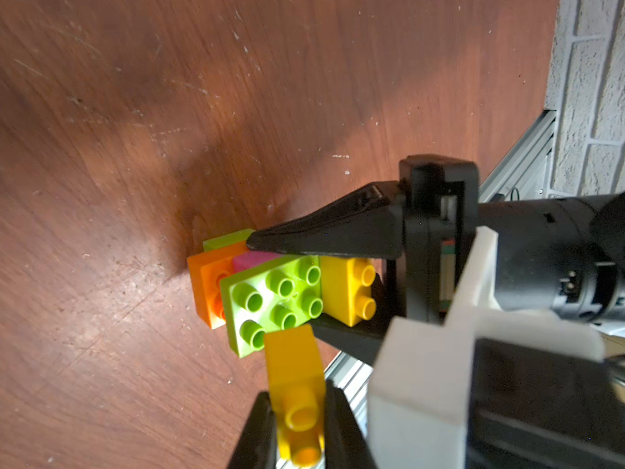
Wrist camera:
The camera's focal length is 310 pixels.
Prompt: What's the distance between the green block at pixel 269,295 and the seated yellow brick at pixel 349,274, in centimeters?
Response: Around 3.9 centimeters.

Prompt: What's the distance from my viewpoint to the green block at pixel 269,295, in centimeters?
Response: Around 14.5 centimeters.

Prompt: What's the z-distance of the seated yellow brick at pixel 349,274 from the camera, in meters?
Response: Around 0.145 meters.

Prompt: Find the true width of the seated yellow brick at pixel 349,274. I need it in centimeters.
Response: Around 2.5 centimeters.

